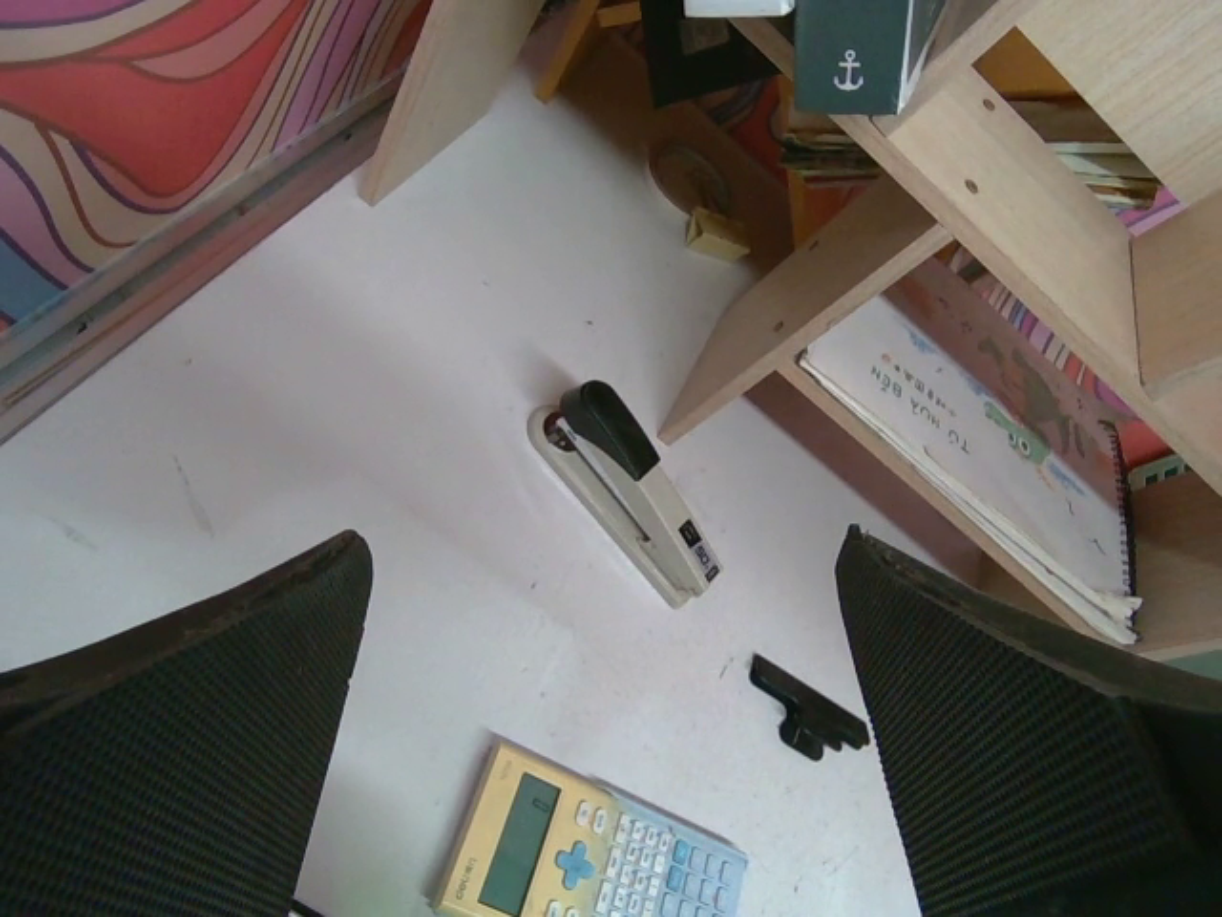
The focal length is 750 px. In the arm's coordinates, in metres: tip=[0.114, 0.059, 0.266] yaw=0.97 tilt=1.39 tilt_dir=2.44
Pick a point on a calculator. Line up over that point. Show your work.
Calculator: pixel (554, 845)
Spot straight below the gripper: (323, 723)
Gap right in the picture ≈ 0.115 m
Gap up in the picture ≈ -0.051 m
Picture right, in the arm's axes = (cos(yaw), sin(yaw)) = (cos(0.97), sin(0.97)) = (0.565, 0.825)
Picture up, in the arm's axes = (-sin(yaw), cos(yaw)) = (-0.825, 0.565)
Move = gap right × picture right + gap up × picture up = 0.115 × (0.565, 0.825) + (-0.051) × (-0.825, 0.565) = (0.107, 0.066) m
New position = tip + move = (0.114, 0.059) + (0.107, 0.066) = (0.221, 0.125) m
Length of the move = √(0.107² + 0.066²) = 0.126 m
Lined up before moving (within 0.02 m)? 0.126 ≥ 0.02, so no
